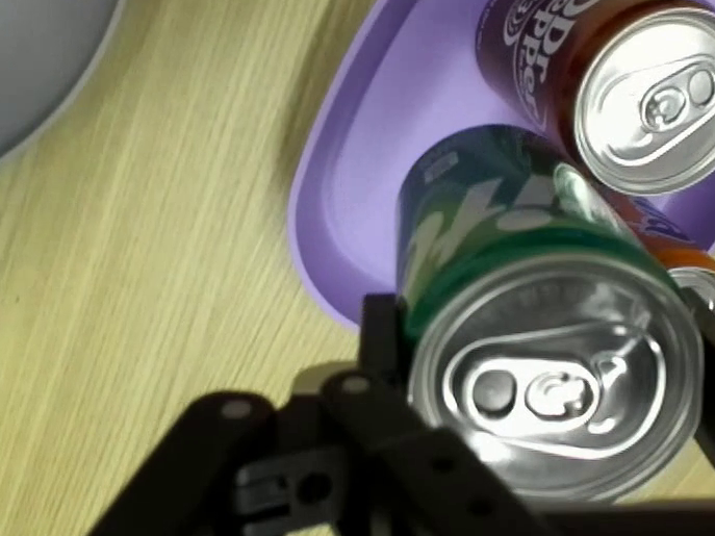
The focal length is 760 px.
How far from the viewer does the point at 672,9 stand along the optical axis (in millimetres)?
207

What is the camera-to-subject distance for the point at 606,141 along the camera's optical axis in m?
0.218

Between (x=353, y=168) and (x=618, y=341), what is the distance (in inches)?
7.76

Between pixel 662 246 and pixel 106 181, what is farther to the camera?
pixel 106 181

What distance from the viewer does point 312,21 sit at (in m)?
0.296

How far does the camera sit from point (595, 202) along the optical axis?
6.38 inches

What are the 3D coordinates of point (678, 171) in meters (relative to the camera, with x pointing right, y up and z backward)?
(0.095, 0.029, -0.221)

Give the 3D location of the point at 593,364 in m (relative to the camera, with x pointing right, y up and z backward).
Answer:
(0.044, -0.018, -0.140)

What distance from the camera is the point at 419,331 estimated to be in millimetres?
140

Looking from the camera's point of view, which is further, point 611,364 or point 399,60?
point 399,60

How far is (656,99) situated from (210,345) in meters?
0.227

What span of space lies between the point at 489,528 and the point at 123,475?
1.123 feet

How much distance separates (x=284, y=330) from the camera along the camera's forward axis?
360mm

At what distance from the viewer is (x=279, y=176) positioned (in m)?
0.324

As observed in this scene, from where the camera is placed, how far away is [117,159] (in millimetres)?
314

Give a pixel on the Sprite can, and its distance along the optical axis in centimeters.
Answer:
(539, 324), 13.8 centimeters

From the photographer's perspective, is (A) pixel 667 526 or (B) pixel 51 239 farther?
(B) pixel 51 239

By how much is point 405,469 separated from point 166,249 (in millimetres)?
257

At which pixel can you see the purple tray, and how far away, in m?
[378,157], 0.320 m
